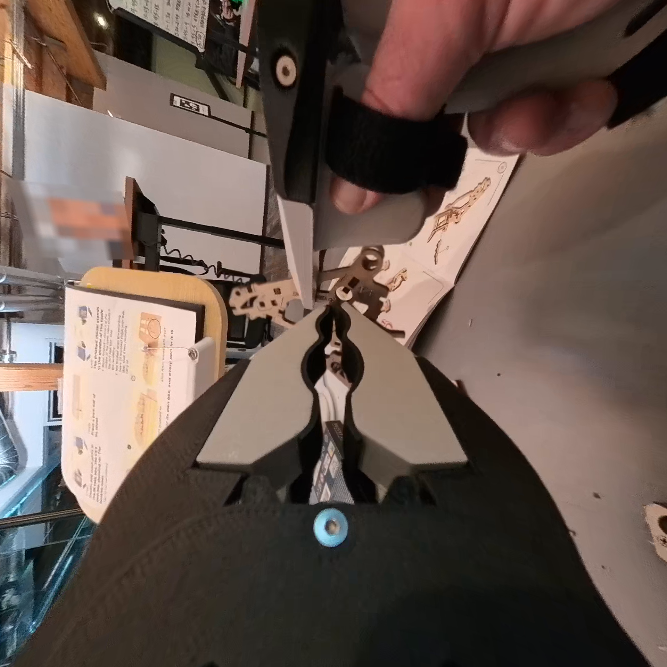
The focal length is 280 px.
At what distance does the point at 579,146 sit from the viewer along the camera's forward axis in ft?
0.469

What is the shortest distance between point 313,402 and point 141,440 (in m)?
0.356

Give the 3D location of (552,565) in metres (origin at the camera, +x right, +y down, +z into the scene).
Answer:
(0.037, 0.040, 0.048)

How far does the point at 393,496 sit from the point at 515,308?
0.155 meters

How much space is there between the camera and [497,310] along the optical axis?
17.7 centimetres

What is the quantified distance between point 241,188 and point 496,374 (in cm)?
498.7

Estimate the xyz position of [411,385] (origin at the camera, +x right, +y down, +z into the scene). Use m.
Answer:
(0.023, 0.015, 0.084)

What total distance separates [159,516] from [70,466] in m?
0.494

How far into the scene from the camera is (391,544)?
0.047 m

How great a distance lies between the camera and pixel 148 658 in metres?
0.037

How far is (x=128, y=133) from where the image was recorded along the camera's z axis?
3.696 m

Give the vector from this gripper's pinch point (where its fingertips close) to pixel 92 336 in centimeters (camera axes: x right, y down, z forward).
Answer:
(-30.2, 1.9, 19.8)

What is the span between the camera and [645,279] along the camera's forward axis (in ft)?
0.389

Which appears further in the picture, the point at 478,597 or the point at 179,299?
the point at 179,299

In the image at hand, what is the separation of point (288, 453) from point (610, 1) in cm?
12.6

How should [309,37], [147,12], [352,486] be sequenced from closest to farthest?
[309,37] → [352,486] → [147,12]

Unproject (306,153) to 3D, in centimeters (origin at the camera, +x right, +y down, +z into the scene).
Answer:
(-0.9, -6.1, 9.4)

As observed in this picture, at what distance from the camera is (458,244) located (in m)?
0.206

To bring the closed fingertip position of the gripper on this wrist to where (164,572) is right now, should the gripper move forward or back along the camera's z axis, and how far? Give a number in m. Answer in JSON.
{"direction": "back", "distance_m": 0.108}

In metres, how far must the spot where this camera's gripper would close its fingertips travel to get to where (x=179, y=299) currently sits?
0.227

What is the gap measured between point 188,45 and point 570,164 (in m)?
1.664

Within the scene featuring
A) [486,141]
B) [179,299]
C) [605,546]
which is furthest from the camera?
[179,299]

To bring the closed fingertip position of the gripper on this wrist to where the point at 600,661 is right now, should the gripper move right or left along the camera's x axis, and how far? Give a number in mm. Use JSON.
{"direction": "right", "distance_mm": 35}

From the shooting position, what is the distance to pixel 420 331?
0.240 meters

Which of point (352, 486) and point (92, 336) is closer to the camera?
point (352, 486)

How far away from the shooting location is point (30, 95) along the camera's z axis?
129.05 inches

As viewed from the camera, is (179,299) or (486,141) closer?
(486,141)
